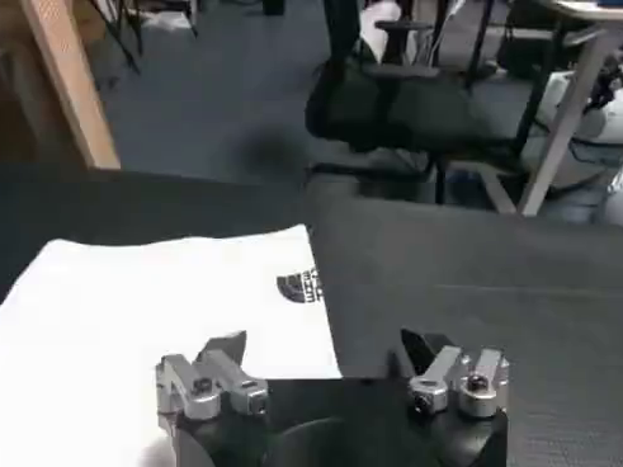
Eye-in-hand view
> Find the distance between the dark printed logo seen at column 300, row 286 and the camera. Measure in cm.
Depth: 26.3 centimeters.
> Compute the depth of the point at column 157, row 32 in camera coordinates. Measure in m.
It's roughly 3.929 meters from the lens.
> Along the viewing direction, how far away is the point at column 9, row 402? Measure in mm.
Roughly 196 millimeters from the viewpoint.
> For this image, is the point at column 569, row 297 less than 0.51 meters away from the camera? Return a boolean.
true
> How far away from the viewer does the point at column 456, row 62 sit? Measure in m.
I'd say 3.291 meters.
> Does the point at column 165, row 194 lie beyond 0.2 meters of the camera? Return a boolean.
true
